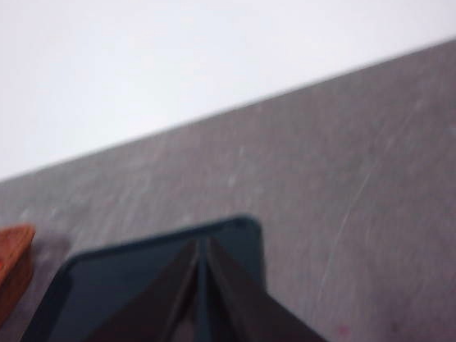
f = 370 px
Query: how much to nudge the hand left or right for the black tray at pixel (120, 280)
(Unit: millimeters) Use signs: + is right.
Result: -93
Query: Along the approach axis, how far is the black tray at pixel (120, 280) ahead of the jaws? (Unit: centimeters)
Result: 24.6
